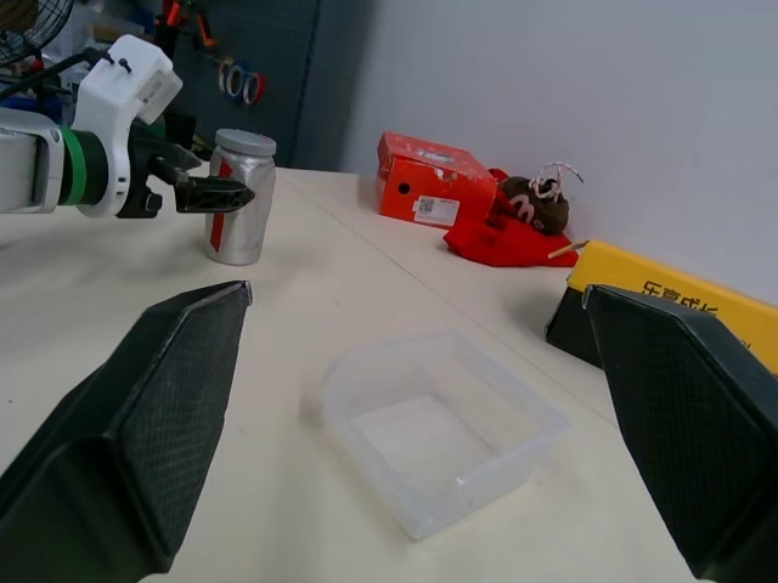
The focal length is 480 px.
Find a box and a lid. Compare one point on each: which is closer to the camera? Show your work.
Box: at (433, 185), depth ≈ 69.2 cm
Lid: at (244, 142), depth ≈ 39.4 cm
Comparison: 39.4 < 69.2
Closer: lid
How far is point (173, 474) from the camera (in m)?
0.066
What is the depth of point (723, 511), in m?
0.061
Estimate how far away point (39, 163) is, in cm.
28.8
